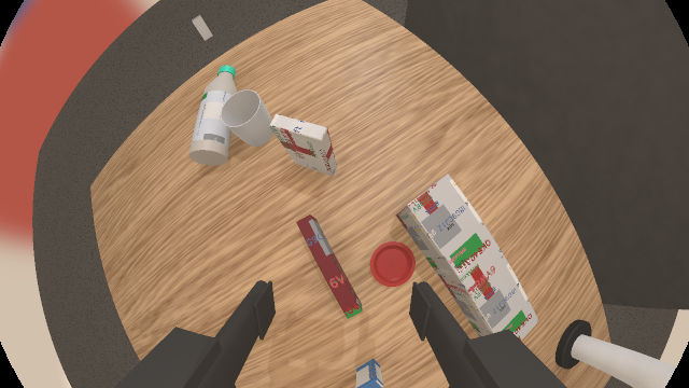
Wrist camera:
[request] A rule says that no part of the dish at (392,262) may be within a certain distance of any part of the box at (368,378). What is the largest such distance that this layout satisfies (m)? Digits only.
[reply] 0.098
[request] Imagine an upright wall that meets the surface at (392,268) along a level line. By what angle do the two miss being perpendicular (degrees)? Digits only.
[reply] 0
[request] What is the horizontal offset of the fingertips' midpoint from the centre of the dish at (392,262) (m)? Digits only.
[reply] 0.049
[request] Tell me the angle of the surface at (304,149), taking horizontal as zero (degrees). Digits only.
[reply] 90
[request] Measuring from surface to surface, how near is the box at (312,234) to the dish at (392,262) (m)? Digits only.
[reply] 0.028
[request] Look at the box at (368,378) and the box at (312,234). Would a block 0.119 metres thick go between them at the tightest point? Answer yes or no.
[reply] no
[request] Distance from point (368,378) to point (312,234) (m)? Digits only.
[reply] 0.173
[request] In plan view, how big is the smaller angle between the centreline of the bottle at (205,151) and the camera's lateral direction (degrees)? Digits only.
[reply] 87
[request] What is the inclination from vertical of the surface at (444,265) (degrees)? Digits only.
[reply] 1
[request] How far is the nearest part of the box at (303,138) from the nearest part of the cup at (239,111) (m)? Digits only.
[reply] 0.049
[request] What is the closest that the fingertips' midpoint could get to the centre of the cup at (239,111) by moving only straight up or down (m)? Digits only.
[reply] 0.230
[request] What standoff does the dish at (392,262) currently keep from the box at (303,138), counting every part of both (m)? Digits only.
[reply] 0.103
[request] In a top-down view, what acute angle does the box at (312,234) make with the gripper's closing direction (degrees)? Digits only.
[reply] 62
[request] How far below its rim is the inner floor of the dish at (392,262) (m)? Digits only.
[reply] 0.007
